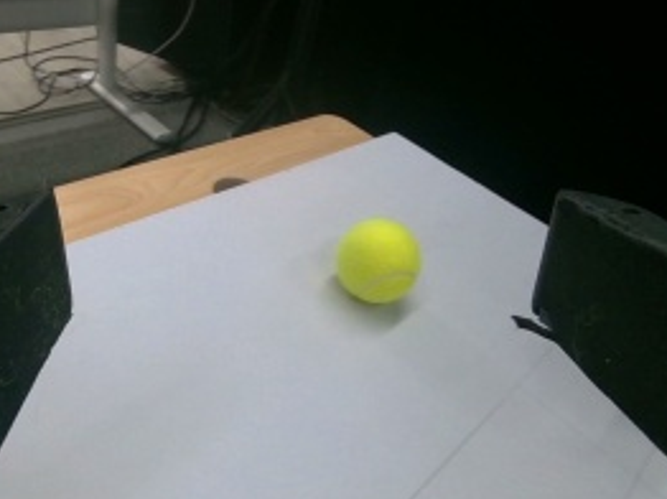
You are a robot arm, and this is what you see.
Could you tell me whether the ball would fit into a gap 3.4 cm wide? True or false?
False
